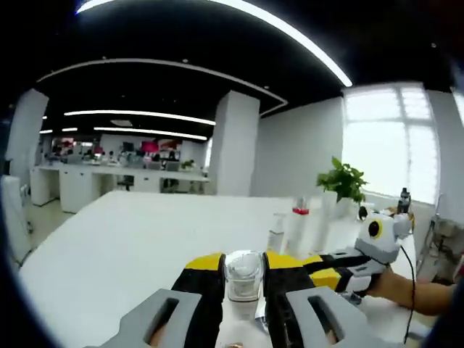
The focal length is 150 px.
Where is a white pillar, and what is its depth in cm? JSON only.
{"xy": [237, 112], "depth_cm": 278.8}
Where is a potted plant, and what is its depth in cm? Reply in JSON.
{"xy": [344, 180], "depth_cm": 78.9}
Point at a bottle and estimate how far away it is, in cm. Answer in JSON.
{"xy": [276, 232], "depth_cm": 32.2}
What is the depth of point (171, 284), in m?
0.208
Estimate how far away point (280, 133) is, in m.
3.115
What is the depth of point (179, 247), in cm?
34.3
